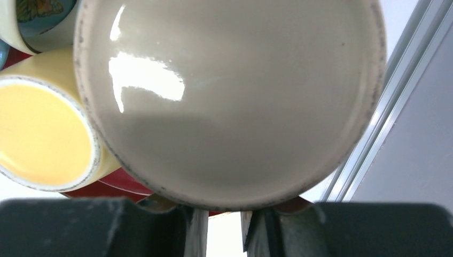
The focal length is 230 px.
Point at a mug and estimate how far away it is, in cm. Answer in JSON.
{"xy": [55, 157], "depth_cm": 10.5}
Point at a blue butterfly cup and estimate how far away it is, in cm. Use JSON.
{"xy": [41, 13], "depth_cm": 13.6}
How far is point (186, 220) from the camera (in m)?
0.075
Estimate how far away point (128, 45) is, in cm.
7.1
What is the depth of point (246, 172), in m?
0.076
